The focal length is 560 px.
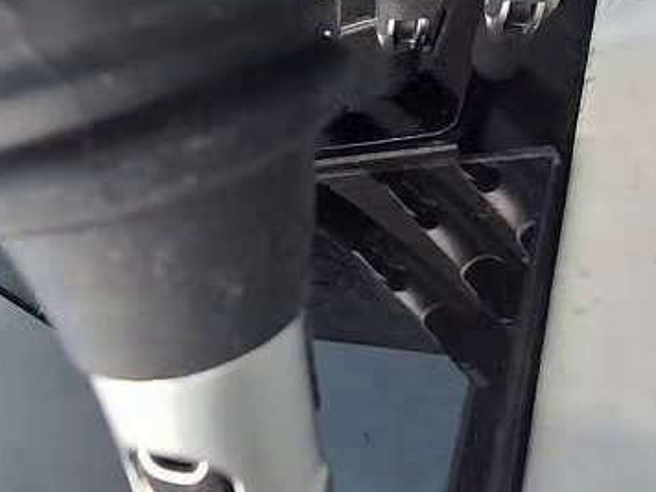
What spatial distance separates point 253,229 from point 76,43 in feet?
0.074

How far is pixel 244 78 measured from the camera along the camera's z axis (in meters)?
0.046

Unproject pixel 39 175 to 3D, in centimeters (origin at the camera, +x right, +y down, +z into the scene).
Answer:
(-2.5, -0.6, 4.5)

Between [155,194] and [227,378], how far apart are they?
2.2 centimetres

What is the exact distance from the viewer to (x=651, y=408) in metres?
0.082

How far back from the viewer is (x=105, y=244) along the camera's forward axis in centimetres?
4.9

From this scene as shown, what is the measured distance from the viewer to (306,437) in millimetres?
67

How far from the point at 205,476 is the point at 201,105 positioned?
0.040m

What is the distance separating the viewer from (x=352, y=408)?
11.2 centimetres

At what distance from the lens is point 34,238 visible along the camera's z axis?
0.159 ft

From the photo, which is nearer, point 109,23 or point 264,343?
point 109,23

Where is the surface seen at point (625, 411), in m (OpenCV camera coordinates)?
(0.040, 0.022, 0.084)

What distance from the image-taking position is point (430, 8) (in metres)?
0.123

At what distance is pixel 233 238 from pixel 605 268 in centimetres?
6.8

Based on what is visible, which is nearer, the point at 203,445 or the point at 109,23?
the point at 109,23

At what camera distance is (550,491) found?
3.29 inches

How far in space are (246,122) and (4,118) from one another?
21 mm

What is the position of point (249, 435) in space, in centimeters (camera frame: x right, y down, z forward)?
(-0.9, 2.1, 6.2)

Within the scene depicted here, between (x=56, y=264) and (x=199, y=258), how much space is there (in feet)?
0.046

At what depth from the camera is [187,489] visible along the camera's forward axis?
6.2 cm
